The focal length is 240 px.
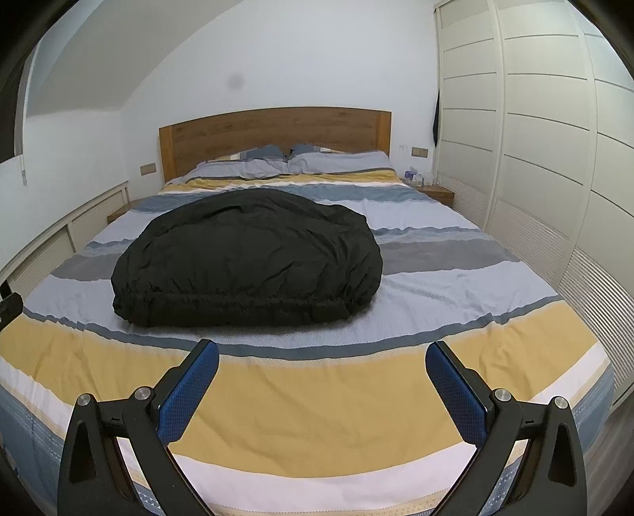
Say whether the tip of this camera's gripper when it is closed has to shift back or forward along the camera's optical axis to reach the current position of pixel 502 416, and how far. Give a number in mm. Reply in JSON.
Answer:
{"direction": "back", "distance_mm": 79}

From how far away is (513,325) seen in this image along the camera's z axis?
38.6cm

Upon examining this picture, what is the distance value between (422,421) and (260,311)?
0.27 m

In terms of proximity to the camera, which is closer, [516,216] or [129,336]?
[129,336]

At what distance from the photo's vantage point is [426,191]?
168.7 centimetres

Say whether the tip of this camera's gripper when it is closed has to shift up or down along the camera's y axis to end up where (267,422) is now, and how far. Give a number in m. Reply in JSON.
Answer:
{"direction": "down", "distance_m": 0.147}

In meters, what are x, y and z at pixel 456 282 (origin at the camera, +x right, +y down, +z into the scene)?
(0.303, 0.026, 0.499)

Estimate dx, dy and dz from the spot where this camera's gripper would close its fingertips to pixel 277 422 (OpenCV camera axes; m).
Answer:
(-0.056, 0.147, 0.124)

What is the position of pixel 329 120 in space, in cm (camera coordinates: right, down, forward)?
(4.7, -113.4, 161.3)

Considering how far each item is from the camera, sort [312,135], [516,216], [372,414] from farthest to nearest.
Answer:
[312,135], [516,216], [372,414]

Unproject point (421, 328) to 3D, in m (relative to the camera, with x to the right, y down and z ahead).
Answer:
(0.166, 0.098, 0.381)

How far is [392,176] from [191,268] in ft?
4.83

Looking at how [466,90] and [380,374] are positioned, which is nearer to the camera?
[380,374]

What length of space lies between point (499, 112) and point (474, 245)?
47.57 inches

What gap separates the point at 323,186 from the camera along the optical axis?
1.24 m

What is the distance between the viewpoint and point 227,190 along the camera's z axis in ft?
4.02

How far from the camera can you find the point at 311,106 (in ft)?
5.06

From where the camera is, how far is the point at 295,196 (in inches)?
21.99

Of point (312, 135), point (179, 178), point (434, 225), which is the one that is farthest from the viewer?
point (312, 135)

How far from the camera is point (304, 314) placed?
364 millimetres

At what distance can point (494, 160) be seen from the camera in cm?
122.6

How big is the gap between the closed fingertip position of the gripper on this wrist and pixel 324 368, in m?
0.22

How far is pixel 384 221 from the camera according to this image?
2.705 feet

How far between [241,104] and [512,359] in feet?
6.70

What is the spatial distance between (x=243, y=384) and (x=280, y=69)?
1.99 metres

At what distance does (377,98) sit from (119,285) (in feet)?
6.67

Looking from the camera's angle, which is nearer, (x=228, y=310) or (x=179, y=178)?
(x=228, y=310)
